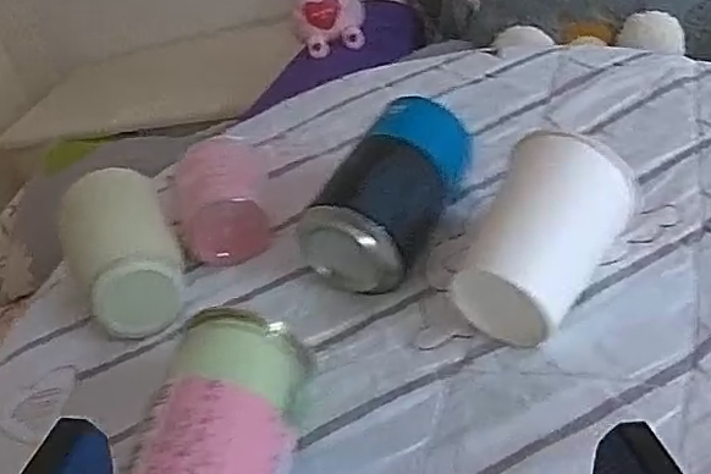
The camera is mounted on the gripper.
To help a person at the camera spot the pale green cup at (x=121, y=251), should I tell them it's left or right of the white paper cup at (x=562, y=207)?
a: left
b: right
a
If the aim is to nudge the pink cup at (x=216, y=178) so it ends up nearer the white paper cup at (x=562, y=207), should the gripper contact the pink cup at (x=216, y=178) on its left or right side from the camera's perspective?
a: right
b: left
b
Sorting the image centre and the pale green cup at (x=121, y=251) by x ascending, which comes first, the centre or the object?
a: the centre
b: the object
b
